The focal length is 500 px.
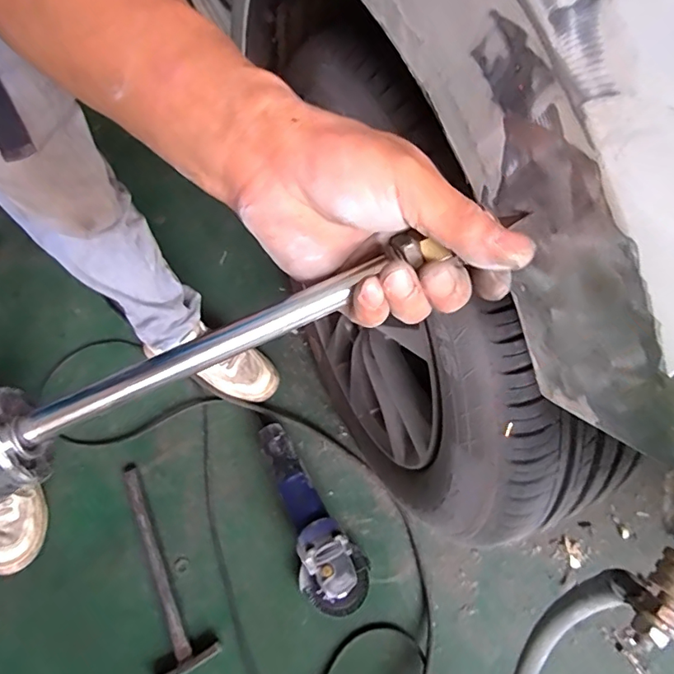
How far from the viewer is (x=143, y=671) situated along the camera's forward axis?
728 millimetres

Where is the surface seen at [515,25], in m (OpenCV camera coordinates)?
(0.076, -0.133, 0.211)

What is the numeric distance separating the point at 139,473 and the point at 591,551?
0.758 m

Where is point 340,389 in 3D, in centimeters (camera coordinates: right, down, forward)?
(0.5, 8.8, 85.1)

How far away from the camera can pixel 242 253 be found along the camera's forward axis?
1081 millimetres

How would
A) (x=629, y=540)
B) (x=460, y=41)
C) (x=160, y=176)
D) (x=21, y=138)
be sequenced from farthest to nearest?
(x=160, y=176), (x=629, y=540), (x=21, y=138), (x=460, y=41)

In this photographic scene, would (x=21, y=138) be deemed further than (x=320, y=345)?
No

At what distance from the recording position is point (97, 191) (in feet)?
1.842

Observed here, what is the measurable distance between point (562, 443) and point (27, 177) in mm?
582

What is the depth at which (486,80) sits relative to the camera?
0.237 metres

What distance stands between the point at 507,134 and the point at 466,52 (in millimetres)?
47

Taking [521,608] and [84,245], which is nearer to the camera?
[84,245]

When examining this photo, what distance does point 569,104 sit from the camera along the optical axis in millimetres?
202

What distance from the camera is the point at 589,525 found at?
0.856 m

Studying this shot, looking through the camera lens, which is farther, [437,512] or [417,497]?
[417,497]

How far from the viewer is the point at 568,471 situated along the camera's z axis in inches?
16.86

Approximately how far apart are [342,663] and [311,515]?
20.6 centimetres

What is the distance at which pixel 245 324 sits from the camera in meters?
0.251

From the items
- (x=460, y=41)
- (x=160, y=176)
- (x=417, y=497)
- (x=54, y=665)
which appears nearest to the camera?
(x=460, y=41)

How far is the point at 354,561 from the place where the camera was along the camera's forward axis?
770mm

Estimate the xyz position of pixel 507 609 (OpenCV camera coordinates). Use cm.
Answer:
(25.7, 41.3, 79.2)

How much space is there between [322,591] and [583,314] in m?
0.647

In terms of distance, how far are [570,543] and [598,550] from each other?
1.88 inches
